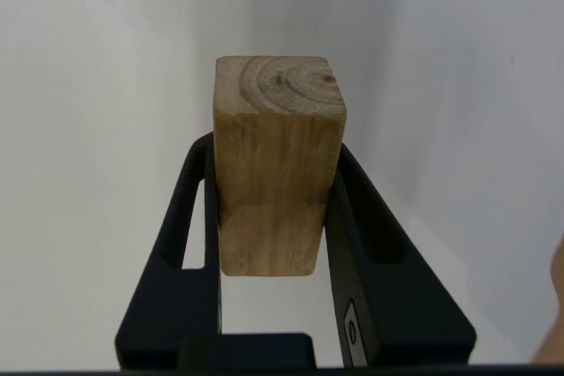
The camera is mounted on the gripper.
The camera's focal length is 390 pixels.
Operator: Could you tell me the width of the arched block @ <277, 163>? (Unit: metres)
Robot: About 0.029 m
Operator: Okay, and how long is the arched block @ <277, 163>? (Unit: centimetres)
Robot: About 6.4 cm
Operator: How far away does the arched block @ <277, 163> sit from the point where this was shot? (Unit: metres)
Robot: About 0.094 m
